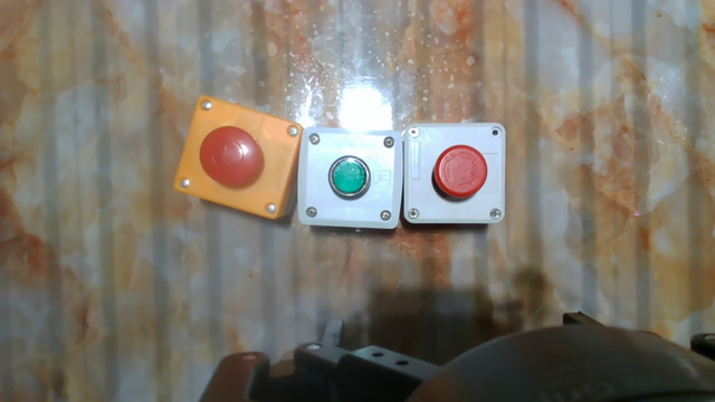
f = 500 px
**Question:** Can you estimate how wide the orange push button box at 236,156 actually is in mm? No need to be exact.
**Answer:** 80

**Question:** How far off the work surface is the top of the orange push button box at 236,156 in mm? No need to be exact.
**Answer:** 88

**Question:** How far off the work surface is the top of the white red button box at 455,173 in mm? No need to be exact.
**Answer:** 93

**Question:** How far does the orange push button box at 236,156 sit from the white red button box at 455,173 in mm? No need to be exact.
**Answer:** 148

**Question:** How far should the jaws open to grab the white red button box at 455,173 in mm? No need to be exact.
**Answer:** 71

